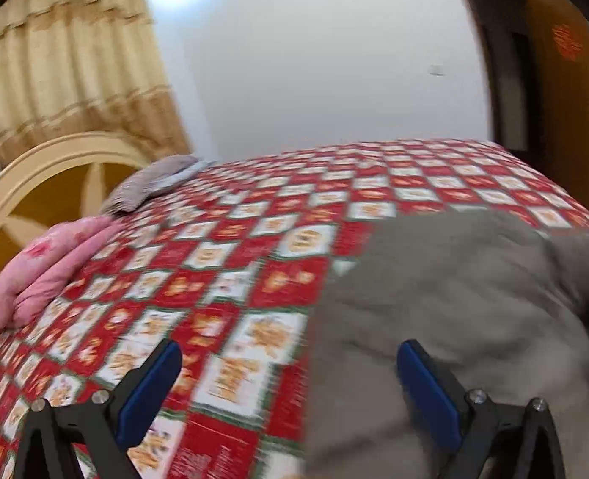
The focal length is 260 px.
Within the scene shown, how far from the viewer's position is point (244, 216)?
1.934 ft

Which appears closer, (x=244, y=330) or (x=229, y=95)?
(x=244, y=330)

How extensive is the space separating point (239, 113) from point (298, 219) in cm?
196.6

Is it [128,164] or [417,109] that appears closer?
[128,164]

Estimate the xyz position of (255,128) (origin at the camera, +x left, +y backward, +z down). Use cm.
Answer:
(33.4, -211.4, -97.6)

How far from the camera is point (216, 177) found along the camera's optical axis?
1125 millimetres

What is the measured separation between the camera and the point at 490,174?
0.534 metres

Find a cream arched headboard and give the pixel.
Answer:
(20, 181)

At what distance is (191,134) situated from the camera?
1.911 m

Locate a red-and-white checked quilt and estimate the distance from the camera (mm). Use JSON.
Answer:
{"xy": [252, 241], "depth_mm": 473}

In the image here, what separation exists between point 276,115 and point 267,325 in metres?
2.080

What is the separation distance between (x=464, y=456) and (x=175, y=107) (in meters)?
2.099

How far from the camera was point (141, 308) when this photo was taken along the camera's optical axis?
35.3 centimetres

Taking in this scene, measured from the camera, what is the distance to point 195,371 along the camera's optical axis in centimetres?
23.2

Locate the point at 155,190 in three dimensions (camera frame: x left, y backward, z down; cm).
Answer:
(65.4, -108.7, -24.7)

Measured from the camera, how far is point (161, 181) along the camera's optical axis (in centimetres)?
115.4

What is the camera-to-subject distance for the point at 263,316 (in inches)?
11.38

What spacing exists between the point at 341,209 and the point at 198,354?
1.155ft

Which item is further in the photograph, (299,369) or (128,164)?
(128,164)
